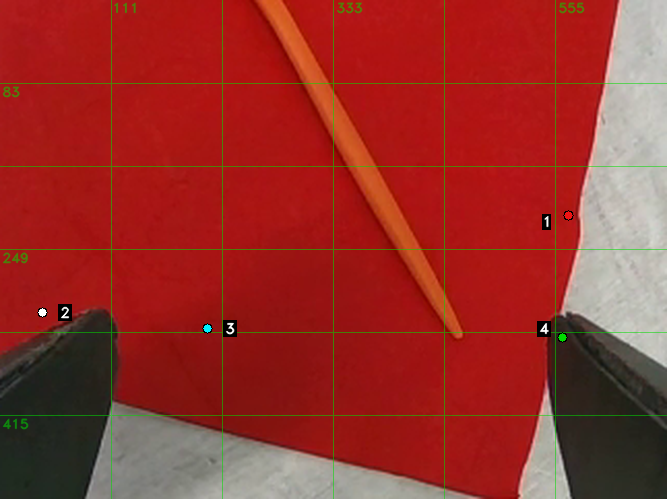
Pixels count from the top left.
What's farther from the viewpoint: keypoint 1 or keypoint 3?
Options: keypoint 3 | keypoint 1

keypoint 1

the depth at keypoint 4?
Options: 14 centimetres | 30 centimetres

14 centimetres

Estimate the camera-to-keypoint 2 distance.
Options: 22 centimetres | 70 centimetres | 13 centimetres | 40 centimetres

22 centimetres

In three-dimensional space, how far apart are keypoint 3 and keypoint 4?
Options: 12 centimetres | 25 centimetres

12 centimetres

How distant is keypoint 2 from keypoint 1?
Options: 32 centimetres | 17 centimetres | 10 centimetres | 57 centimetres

17 centimetres

